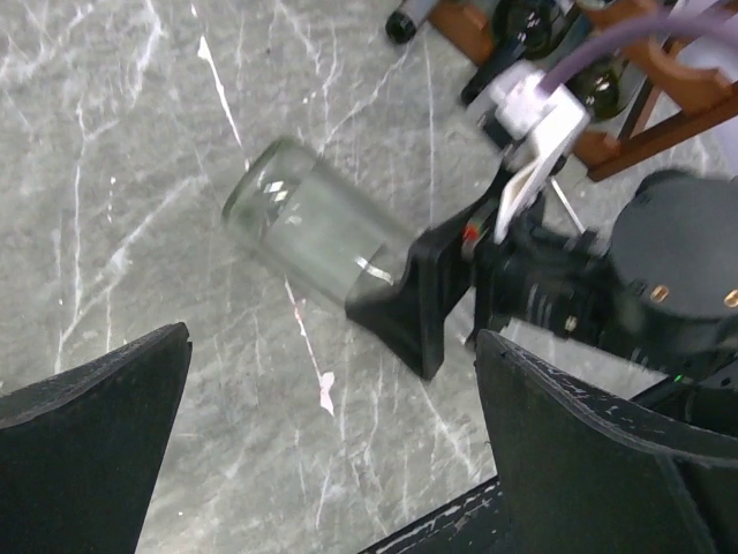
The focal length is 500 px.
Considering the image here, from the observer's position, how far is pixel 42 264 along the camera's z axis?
0.331 metres

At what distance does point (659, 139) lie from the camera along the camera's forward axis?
477mm

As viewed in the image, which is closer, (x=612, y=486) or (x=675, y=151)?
(x=612, y=486)

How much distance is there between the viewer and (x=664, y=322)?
20.0 cm

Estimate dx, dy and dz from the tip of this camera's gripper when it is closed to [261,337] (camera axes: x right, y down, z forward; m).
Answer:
(-0.071, 0.028, 0.229)

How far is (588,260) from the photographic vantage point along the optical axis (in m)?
0.261

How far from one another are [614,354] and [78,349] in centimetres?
33.1

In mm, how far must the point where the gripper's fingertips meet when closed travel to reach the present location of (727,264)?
144

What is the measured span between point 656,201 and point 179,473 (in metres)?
0.326

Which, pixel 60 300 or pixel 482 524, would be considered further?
pixel 482 524

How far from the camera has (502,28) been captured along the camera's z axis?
0.493 metres

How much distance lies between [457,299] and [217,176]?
8.76 inches

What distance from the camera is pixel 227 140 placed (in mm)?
401

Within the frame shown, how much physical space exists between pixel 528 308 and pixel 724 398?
337mm

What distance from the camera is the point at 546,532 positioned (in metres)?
0.097

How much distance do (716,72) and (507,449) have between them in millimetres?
441

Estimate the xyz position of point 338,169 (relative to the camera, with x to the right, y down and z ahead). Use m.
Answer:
(-0.027, -0.094, 0.434)

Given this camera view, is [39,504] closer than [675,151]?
Yes

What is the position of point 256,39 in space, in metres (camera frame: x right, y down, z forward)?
(-0.099, -0.207, 0.430)

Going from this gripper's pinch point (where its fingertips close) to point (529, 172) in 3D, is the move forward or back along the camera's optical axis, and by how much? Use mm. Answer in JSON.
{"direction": "forward", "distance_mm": 98}

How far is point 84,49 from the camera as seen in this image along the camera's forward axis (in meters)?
0.372

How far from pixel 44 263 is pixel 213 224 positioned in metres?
0.119

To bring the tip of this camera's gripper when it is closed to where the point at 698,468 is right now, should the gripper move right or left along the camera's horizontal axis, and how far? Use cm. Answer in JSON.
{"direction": "right", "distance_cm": 4.8}

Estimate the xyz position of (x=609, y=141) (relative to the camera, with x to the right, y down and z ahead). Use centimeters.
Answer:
(24.7, -14.0, 52.0)

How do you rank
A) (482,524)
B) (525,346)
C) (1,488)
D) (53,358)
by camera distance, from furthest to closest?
(525,346) > (482,524) > (53,358) > (1,488)

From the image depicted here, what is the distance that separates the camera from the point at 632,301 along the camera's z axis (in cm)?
20.3

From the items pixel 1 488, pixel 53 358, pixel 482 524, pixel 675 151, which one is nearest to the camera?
pixel 1 488
